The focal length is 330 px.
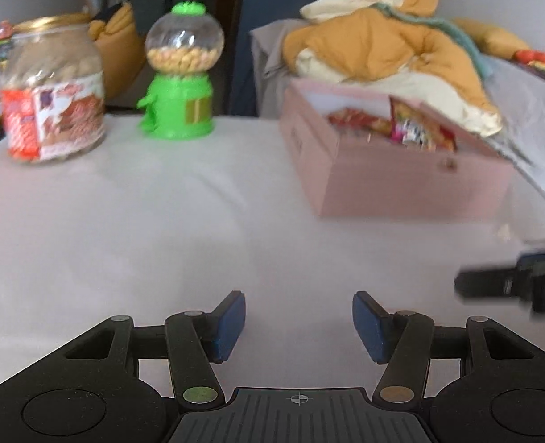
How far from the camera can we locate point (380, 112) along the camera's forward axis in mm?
417

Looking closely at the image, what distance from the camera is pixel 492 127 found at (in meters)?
0.860

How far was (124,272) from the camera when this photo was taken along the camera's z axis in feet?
0.613

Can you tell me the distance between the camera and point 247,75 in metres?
1.478

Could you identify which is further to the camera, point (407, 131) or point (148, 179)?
point (407, 131)

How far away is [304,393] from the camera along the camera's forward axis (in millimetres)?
62

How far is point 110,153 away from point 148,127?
0.059 metres

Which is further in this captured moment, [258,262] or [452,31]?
[452,31]

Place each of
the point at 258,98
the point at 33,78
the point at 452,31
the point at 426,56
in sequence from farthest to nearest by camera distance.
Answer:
the point at 258,98, the point at 452,31, the point at 426,56, the point at 33,78

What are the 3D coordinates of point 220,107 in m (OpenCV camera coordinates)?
(-0.332, -0.701, 1.978)

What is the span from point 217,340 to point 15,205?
0.236 m

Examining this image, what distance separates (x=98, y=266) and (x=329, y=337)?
5.66 inches

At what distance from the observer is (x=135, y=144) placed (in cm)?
32.9

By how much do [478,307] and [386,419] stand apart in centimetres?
19.1

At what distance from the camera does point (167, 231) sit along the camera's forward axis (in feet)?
0.735

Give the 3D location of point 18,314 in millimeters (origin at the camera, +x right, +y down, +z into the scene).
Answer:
(-145, 52, 144)

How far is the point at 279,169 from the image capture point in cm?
32.3

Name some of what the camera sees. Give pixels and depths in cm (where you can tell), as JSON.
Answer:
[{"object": "bare white table", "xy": [118, 235], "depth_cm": 21.2}, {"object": "clear jar", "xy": [54, 87]}, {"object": "green candy dispenser", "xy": [178, 101], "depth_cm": 33.4}, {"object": "orange jacket", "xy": [391, 43], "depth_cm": 86.9}, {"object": "pink box", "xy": [409, 186], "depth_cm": 25.8}]
